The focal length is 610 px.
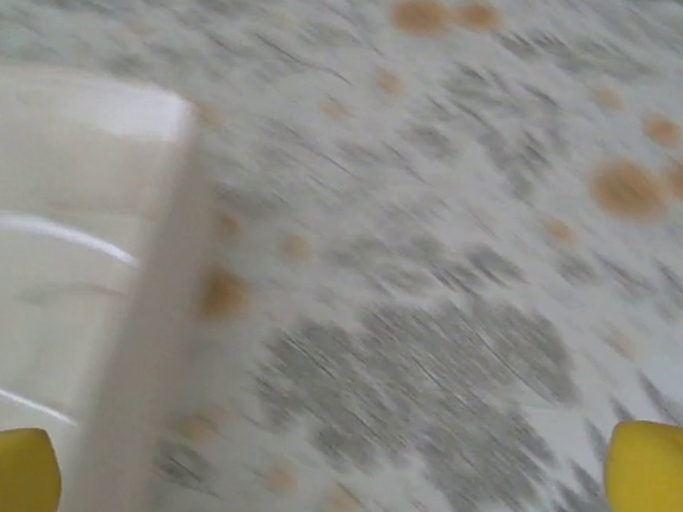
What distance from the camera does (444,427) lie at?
0.954 ft

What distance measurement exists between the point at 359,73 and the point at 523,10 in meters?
0.131

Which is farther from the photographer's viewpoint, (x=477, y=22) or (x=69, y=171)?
(x=477, y=22)

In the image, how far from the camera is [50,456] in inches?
3.69

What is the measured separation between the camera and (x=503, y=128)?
0.371 meters

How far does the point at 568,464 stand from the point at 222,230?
0.209 m

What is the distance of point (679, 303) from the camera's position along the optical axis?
32.1cm

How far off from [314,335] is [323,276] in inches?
1.30

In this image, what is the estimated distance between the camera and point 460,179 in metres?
0.353

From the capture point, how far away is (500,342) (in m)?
0.310

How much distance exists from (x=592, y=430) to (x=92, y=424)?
0.728 ft

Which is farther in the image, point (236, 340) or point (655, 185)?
point (655, 185)

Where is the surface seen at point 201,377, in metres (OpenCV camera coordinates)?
(-0.069, 0.060, 0.299)

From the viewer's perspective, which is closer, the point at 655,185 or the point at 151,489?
the point at 151,489

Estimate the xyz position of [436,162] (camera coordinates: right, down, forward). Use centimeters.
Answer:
(5.6, -5.6, 35.9)

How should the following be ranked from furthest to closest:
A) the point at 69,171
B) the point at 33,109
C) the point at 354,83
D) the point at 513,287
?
the point at 354,83 → the point at 513,287 → the point at 69,171 → the point at 33,109

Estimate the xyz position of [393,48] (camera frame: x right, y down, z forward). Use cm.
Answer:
(3.5, -13.9, 40.0)

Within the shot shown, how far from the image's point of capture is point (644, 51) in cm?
40.2

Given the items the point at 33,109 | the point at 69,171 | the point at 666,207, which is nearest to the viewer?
the point at 33,109

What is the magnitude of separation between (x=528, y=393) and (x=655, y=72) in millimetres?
238

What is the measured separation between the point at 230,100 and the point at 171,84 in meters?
0.042

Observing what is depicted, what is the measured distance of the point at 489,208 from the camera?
0.345 metres

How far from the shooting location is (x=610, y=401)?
0.298m
